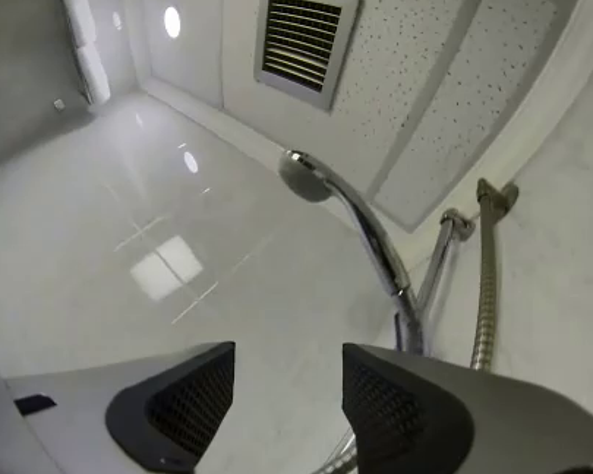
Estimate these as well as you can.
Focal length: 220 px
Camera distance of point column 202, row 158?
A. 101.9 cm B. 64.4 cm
B.
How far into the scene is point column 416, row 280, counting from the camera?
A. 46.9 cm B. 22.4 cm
A.
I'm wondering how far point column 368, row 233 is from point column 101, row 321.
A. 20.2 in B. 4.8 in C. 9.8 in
A.
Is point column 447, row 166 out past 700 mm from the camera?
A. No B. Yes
A.
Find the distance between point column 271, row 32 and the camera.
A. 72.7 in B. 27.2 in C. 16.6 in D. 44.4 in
C.
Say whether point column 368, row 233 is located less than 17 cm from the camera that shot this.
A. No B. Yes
A.
